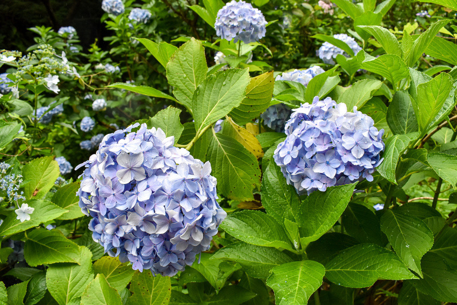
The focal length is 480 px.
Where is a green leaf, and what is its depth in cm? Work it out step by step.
Position in the image: (365, 266)
Edges: (325, 268), (404, 265)
Apparent span = √((404 − 325)² + (268 − 265)²) = 79 px
Actual span ≈ 10.5 cm
Distance from the camera = focal length × actual span ÷ apparent span = 480 × 10.5 ÷ 79 = 63.8 cm
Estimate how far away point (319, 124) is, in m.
0.68
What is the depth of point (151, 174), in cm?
61.9
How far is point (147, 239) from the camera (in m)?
0.61
